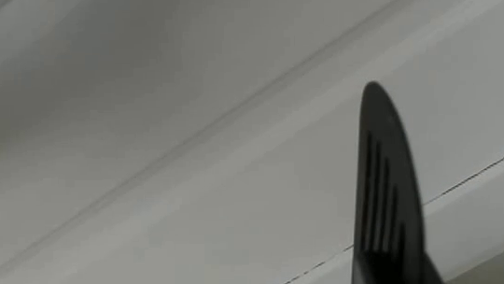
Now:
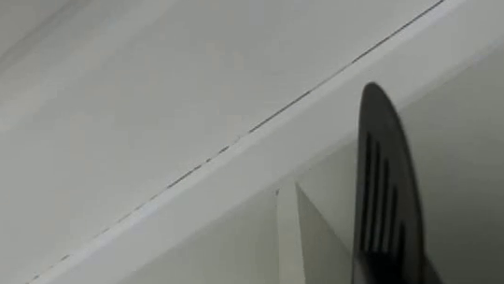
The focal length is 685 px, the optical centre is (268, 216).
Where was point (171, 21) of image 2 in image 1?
[283, 151]
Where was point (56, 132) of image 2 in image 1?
[174, 239]
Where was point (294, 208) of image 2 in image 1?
out of view
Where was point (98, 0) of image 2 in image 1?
[222, 131]
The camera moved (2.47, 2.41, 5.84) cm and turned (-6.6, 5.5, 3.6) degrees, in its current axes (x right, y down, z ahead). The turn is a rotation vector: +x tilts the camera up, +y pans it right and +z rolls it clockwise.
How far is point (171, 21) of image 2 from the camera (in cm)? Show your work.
In image 1: (283, 151)
Lens distortion: small
With the camera's turn undone = (283, 151) rotated by (6.6, -5.5, -3.6) degrees = (210, 71)
Shift in y = 71 − 21 = 50 px
Pixels from centre = 71 − 216 = -145 px
Depth = (focal length × move down − pixels from centre × move ahead) ÷ shift = (685 × 2.41 − (-145) × 5.84) ÷ 50 = (1650.85 − (-846.8)) ÷ 50 = 2497.65 ÷ 50 = 50.0 cm
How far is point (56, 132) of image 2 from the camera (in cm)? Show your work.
In image 1: (174, 239)
Lens distortion: small
With the camera's turn undone = (174, 239) rotated by (6.6, -5.5, -3.6) degrees = (105, 168)
Shift in x = 105 − 56 = 49 px
Pixels from centre = 105 − 268 = -163 px
Depth = (focal length × move right − pixels from centre × move ahead) ÷ shift = (685 × 2.47 − (-163) × 5.84) ÷ 49 = (1691.95 − (-951.92)) ÷ 49 = 2643.87 ÷ 49 = 54.0 cm
